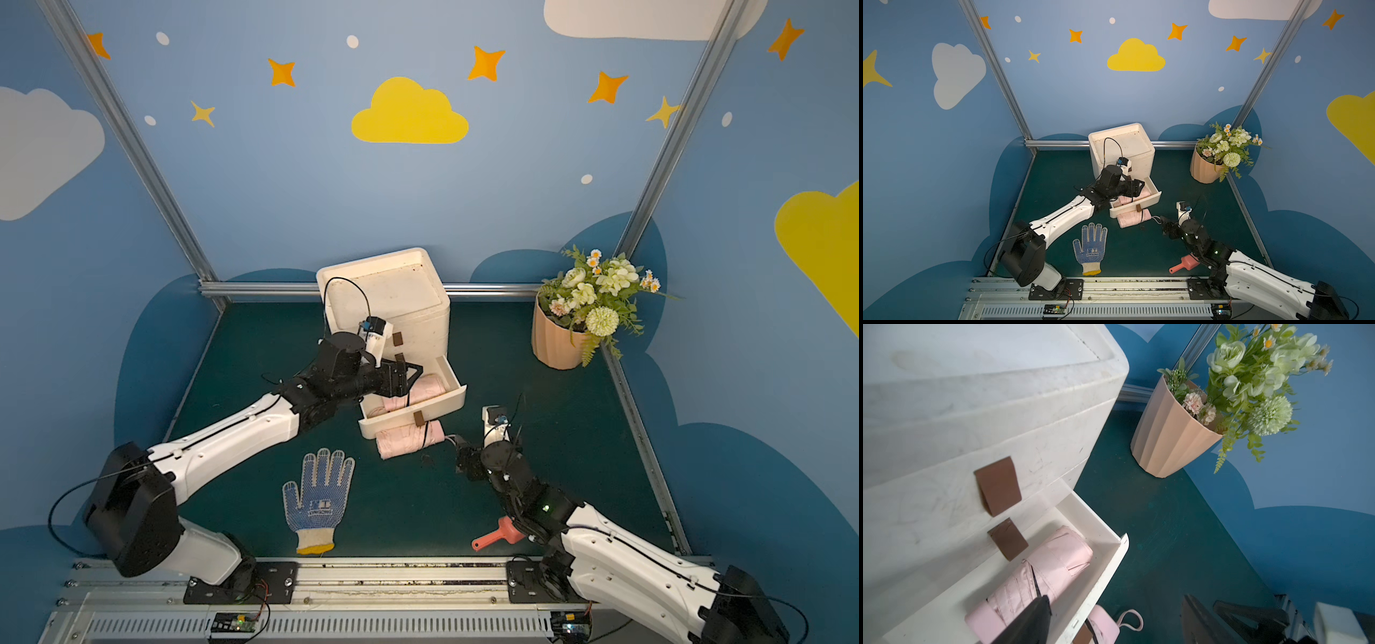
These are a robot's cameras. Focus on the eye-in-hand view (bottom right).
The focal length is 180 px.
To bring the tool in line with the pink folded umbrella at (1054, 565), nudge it left.
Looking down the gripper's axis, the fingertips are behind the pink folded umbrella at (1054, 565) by 10.0cm.
